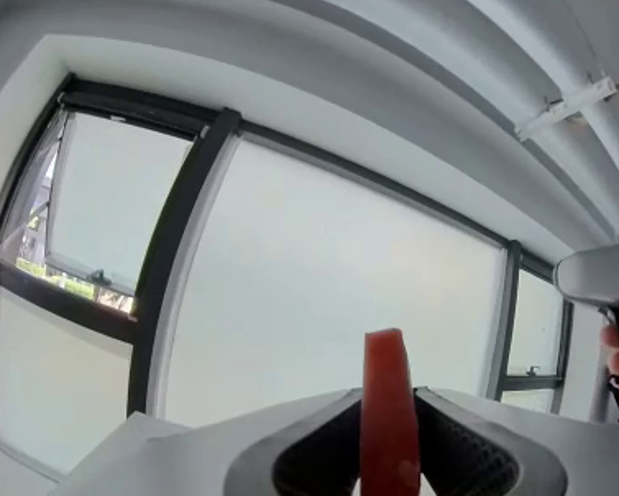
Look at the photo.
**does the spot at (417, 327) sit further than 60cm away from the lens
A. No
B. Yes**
B

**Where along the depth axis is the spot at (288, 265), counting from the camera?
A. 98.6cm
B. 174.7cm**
A

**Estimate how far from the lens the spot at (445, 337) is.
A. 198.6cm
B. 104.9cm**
B

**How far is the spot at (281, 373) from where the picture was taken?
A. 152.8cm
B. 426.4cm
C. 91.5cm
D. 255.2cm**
C

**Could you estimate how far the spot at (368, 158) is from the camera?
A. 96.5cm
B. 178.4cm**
A

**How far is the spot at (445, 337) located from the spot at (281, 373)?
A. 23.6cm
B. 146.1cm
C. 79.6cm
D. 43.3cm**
C

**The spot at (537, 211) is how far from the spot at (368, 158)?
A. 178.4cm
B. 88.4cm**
B

